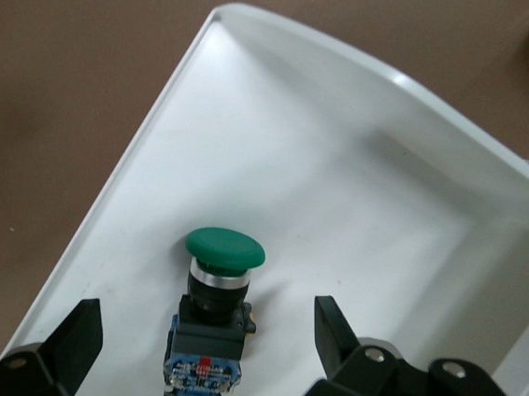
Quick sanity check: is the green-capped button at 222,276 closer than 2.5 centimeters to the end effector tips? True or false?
True
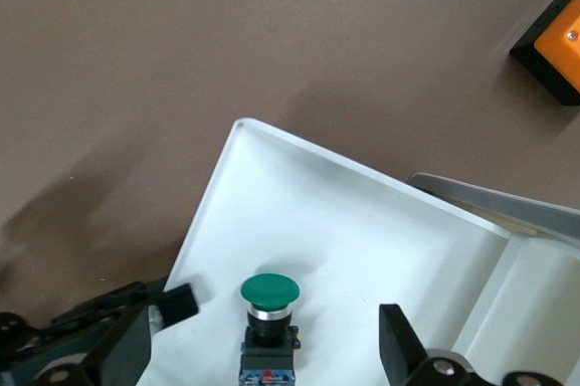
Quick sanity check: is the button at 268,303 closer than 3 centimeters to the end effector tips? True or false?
False
